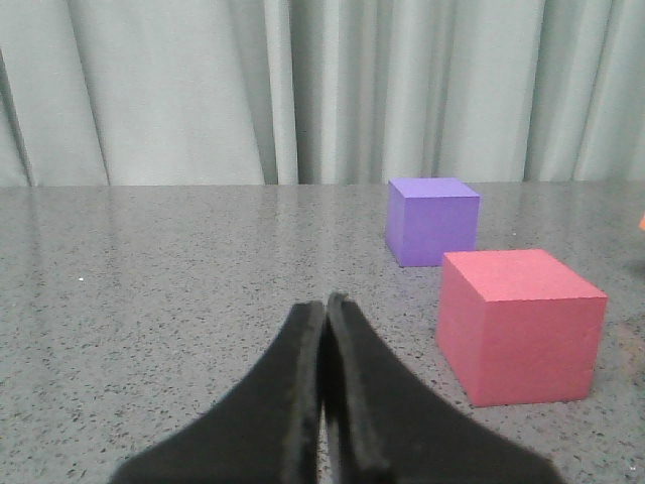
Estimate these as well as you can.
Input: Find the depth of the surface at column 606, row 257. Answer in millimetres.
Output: around 425 millimetres
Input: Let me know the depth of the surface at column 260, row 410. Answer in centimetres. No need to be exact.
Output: around 7 centimetres
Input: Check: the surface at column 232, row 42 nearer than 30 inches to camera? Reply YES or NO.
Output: YES
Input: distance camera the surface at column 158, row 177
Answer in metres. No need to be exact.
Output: around 0.65 metres
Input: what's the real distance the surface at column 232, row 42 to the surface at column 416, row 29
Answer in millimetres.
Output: around 223 millimetres
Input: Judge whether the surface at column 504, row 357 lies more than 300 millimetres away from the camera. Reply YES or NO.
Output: NO
